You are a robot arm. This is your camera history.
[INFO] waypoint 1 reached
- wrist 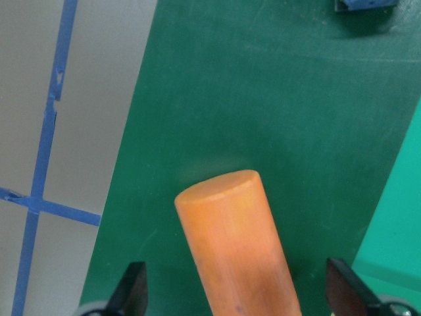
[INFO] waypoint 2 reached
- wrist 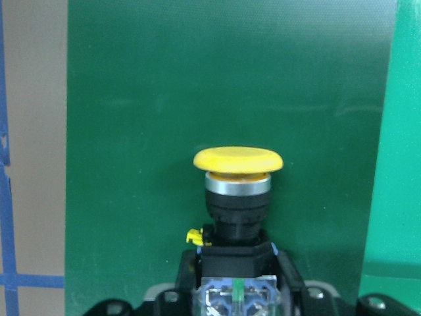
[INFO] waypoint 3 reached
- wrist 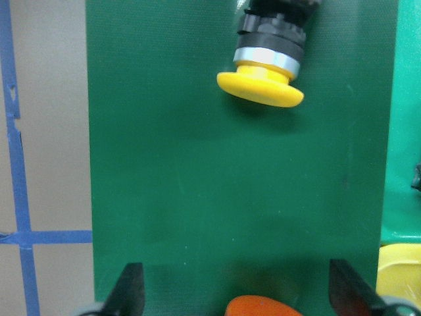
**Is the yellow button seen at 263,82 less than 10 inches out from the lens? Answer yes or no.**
Yes.

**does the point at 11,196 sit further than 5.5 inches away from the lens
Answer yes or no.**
Yes.

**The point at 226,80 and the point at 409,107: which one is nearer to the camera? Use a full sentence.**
Looking at the point at 226,80 and the point at 409,107, the camera sits closer to the point at 226,80.

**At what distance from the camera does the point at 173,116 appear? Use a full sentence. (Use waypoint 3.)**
From where the picture was taken, the point at 173,116 is about 5.9 inches away.

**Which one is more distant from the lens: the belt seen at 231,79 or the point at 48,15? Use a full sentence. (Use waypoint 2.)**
Of the belt seen at 231,79 and the point at 48,15, the one farther from the camera is the point at 48,15.

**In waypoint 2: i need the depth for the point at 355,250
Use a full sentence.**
Judging by eye, the point at 355,250 is 6.0 inches from the camera.

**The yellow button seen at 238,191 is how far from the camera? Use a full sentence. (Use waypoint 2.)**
Looking through the camera, the yellow button seen at 238,191 is about 5.0 inches away.

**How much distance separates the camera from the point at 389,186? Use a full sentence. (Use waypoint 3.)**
The range from the camera to the point at 389,186 is 9.0 inches.

